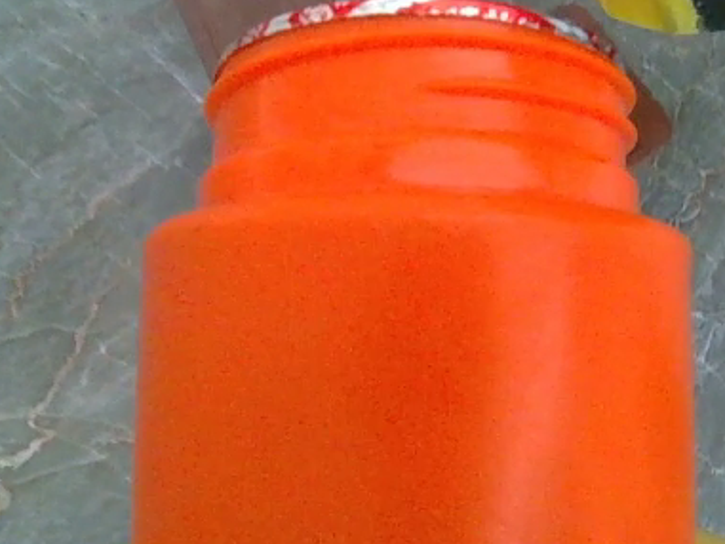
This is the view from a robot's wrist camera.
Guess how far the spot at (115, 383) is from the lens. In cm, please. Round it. It's roughly 15 cm from the lens.
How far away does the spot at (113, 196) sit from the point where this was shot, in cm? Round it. The spot at (113, 196) sits about 16 cm away.
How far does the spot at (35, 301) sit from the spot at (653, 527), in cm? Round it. Somewhere around 13 cm.
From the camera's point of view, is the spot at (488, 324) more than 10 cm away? nope
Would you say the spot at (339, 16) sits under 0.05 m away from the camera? nope
